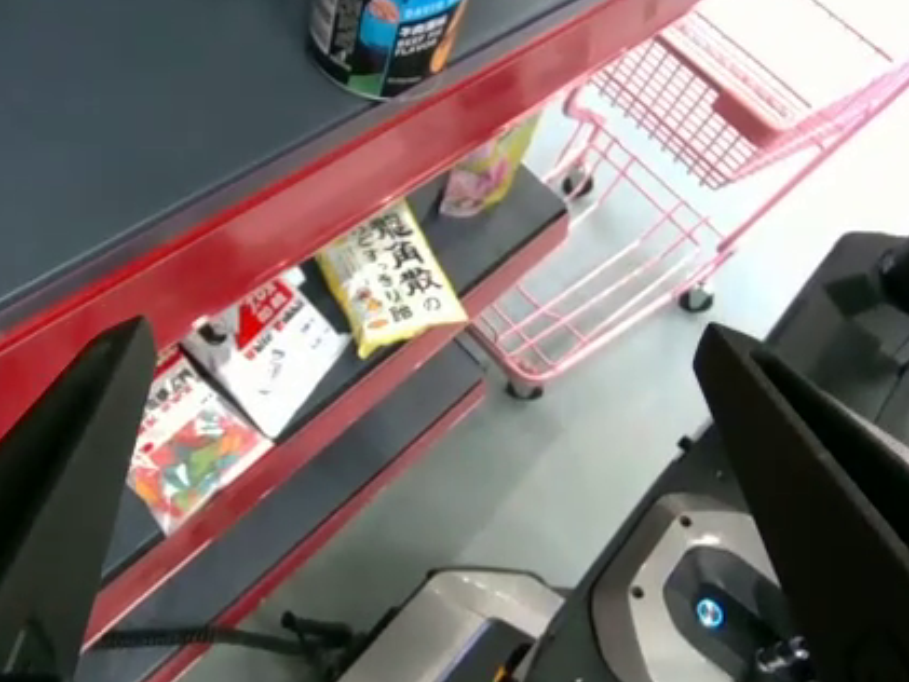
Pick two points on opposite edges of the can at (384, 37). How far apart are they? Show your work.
Actual span ≈ 6.1 cm
Edge pixels: (311, 37), (454, 37)
Apparent span = 454 - 311 = 143 px
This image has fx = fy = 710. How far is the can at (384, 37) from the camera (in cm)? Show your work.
Distance from the camera = focal length · actual span / apparent span = 710 · 6.1 / 143 = 30.3 cm
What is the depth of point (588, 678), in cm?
38.4
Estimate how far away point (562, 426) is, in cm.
140.7
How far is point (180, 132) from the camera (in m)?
0.27
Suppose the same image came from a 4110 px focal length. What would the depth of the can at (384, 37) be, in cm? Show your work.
Distance from the camera = focal length · actual span / apparent span = 4110 · 6.1 / 143 = 175.3 cm
